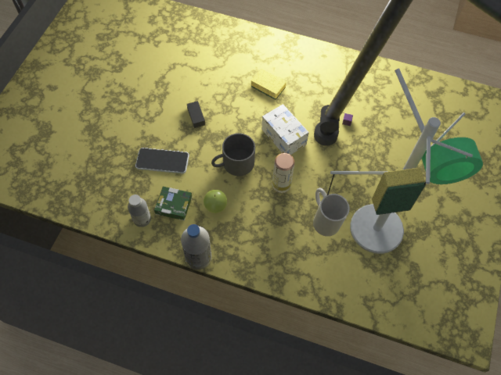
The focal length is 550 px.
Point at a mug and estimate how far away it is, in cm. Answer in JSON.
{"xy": [331, 210], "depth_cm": 134.2}
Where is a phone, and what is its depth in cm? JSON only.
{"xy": [162, 160], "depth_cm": 157.2}
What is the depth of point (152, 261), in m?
2.304
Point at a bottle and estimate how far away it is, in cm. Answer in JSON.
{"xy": [196, 247], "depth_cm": 131.1}
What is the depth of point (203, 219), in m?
1.496
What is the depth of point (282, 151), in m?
1.589
